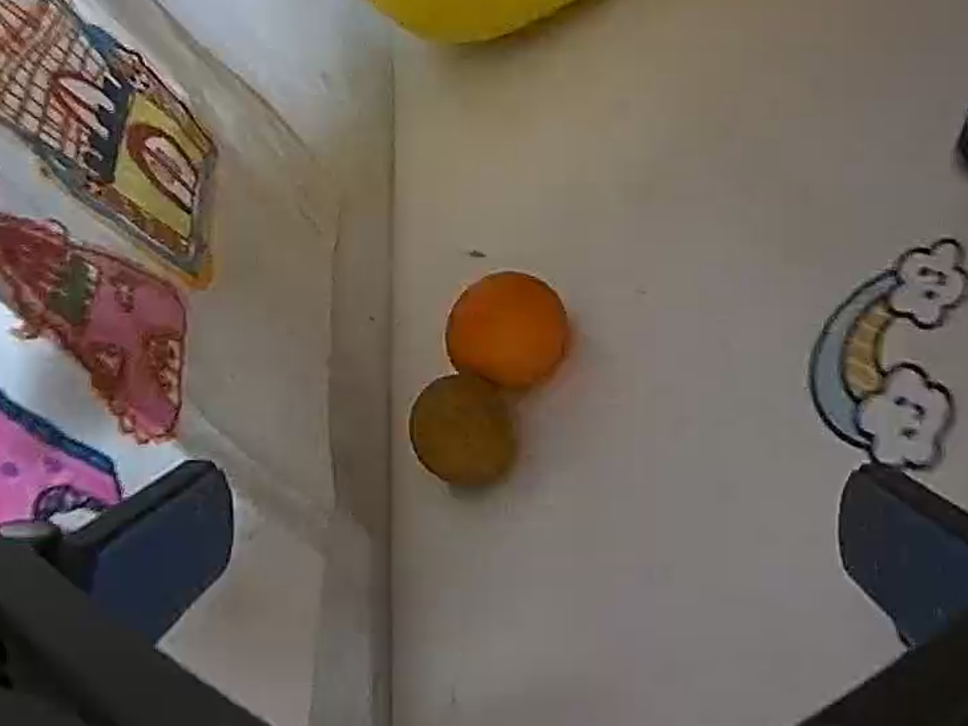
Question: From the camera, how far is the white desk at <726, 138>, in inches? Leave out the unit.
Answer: 11.2

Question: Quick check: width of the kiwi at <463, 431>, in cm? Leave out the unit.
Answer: 2.8

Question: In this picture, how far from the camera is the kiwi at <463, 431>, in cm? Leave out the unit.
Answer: 24.3

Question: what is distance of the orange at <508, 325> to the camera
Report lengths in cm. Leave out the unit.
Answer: 25.8

